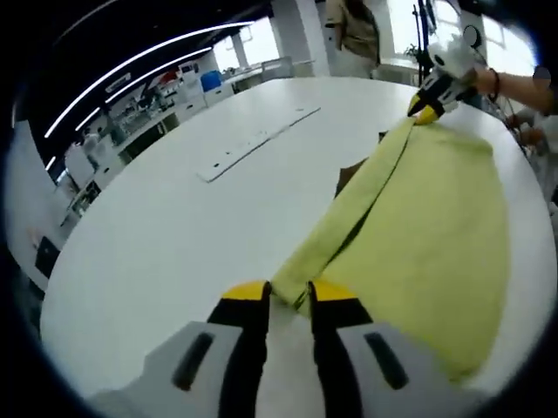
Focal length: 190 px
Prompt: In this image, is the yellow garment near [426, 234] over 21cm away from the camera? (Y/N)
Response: N.

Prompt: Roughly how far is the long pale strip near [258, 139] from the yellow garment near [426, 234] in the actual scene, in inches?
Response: 11.6in.

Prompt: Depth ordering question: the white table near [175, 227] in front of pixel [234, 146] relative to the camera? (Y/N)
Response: Y.

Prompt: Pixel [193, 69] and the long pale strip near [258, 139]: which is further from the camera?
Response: Pixel [193, 69].

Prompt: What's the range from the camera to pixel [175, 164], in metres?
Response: 0.350m.

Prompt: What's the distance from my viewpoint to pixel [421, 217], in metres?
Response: 0.137m.

